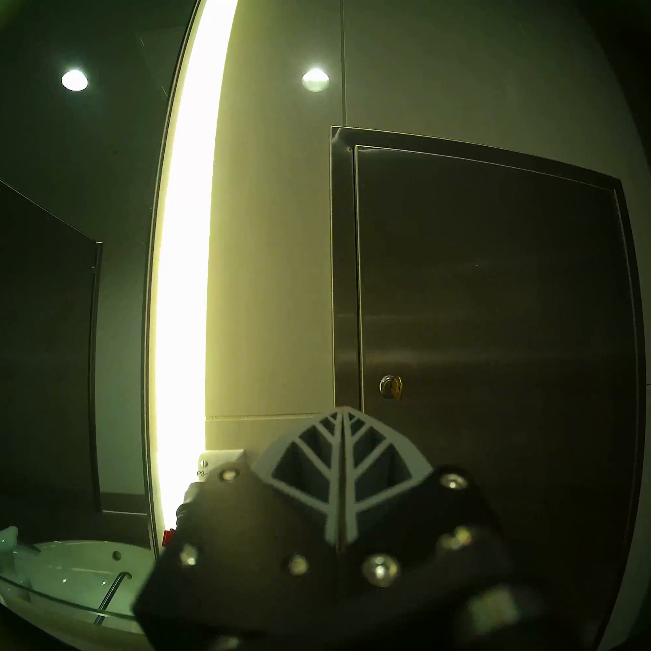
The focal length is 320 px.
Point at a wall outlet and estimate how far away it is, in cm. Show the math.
Position in the image: (214, 455)
Edge pixels: (197, 469), (238, 449)
Size in pixels = sqrt((238 - 197)^2 + (469 - 449)^2) = 46 px
True size ≈ 4.3 cm
Depth = focal length * true size / size in pixels = 320 * 4.3 / 46 = 29.9 cm
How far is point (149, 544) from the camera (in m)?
0.223
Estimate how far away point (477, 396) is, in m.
0.328
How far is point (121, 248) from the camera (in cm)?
23.5
